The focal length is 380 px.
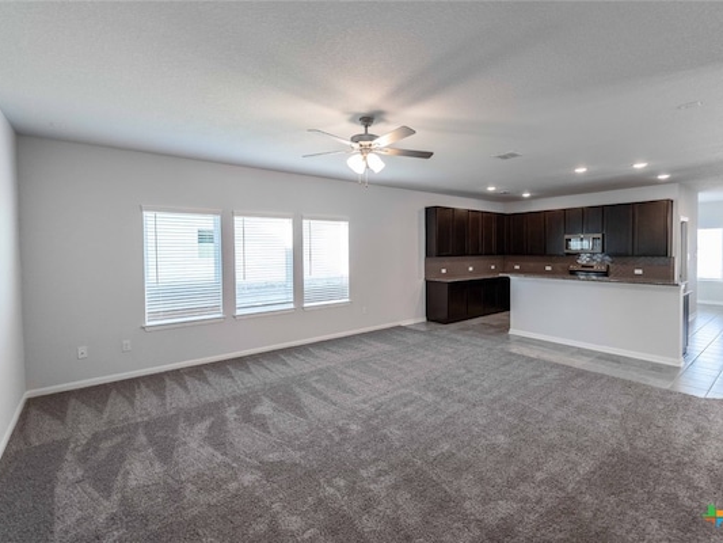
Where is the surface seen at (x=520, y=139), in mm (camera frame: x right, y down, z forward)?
(1706, -1415, 3947)

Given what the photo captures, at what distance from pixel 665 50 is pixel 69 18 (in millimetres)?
3289

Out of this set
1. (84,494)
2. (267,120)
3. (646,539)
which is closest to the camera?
(646,539)

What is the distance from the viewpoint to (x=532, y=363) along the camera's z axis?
4730 millimetres

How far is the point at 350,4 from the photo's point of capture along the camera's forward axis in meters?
1.83

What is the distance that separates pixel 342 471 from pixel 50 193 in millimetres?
4061

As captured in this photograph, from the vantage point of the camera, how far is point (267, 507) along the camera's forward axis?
2244 mm

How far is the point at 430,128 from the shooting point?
3624 mm

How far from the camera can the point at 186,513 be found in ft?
7.26

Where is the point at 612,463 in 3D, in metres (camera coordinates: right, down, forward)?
(1.74, 1.32, 2.51)

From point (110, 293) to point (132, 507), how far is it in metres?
2.85

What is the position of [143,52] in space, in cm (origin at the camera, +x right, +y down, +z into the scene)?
(-130, -131, 233)

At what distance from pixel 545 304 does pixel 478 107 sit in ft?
13.0

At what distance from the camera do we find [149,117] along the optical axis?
3422 millimetres

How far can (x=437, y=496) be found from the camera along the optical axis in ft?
7.43

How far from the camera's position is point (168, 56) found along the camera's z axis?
93.5 inches

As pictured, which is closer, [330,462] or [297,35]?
[297,35]

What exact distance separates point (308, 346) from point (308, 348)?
0.26 feet

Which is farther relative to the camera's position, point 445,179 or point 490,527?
point 445,179

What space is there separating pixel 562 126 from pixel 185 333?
4.91 m

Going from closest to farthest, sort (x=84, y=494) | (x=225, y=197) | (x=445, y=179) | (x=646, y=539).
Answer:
(x=646, y=539), (x=84, y=494), (x=225, y=197), (x=445, y=179)

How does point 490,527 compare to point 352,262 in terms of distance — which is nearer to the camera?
point 490,527

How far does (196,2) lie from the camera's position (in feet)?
6.08
